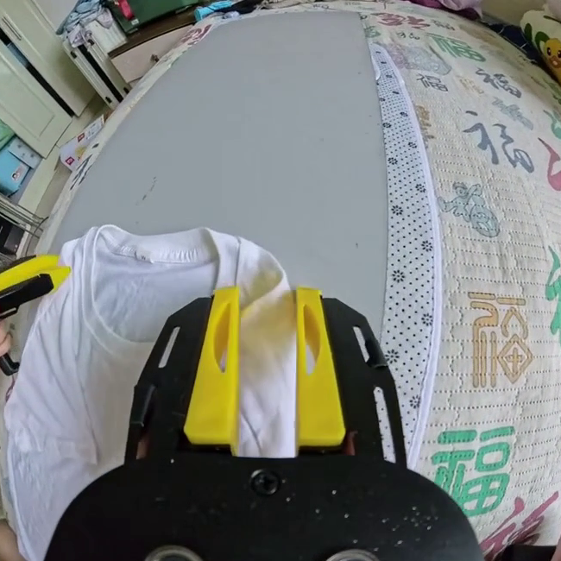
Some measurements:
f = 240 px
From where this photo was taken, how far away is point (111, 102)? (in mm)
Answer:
The depth is 1173mm.
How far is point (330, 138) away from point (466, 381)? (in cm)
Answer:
Somewhere around 28.7cm.
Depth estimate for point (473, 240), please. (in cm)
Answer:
20.5cm or so.
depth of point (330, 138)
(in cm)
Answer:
Maybe 25.7cm.
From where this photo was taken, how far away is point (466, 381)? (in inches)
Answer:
It's about 6.5in away.
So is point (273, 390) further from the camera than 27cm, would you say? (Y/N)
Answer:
N
